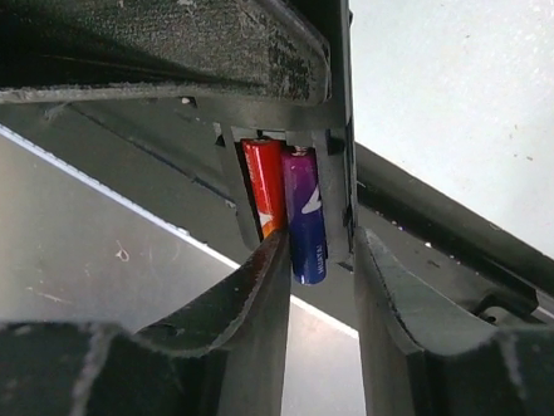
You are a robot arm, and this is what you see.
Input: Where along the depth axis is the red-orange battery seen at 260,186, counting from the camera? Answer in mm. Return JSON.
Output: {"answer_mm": 132}
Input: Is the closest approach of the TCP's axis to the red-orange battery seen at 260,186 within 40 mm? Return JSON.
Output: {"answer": true}
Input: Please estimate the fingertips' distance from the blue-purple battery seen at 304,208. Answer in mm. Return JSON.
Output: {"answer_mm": 19}
